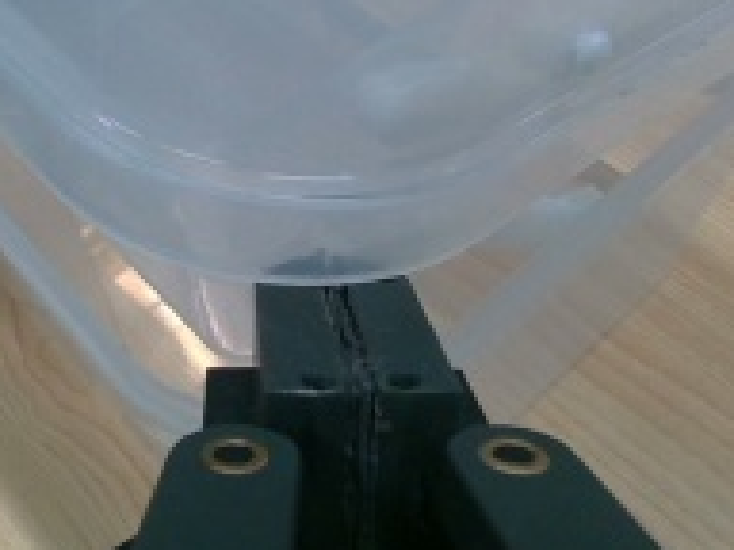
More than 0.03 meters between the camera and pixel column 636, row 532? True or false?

true

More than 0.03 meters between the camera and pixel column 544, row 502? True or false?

true

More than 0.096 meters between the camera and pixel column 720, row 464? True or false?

true

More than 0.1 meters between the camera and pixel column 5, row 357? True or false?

true

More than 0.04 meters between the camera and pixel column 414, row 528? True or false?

true

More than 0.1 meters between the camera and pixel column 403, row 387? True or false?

false

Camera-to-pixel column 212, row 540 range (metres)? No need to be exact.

0.06 meters

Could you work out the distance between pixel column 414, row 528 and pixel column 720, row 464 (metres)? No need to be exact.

0.17 meters

